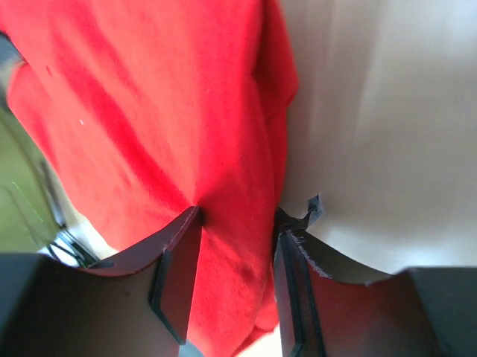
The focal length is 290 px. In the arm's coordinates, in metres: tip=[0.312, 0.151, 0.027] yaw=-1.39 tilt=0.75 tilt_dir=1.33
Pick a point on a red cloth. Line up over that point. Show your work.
Red cloth: at (153, 102)
Spot straight below the gripper: (234, 213)
Gap right in the picture ≈ -0.048 m
Gap up in the picture ≈ 0.049 m
Picture right, in the arm's axes = (cos(yaw), sin(yaw)) = (cos(-1.39), sin(-1.39)) = (0.180, -0.984)
Picture up, in the arm's axes = (-sin(yaw), cos(yaw)) = (0.984, 0.180)
Move = gap right × picture right + gap up × picture up = -0.048 × (0.180, -0.984) + 0.049 × (0.984, 0.180) = (0.040, 0.056) m
New position = tip + move = (0.312, 0.151) + (0.040, 0.056) = (0.352, 0.207) m
Length of the move = √(0.040² + 0.056²) = 0.069 m
Lined up already (within 0.02 m)? 0.069 ≥ 0.02, so no
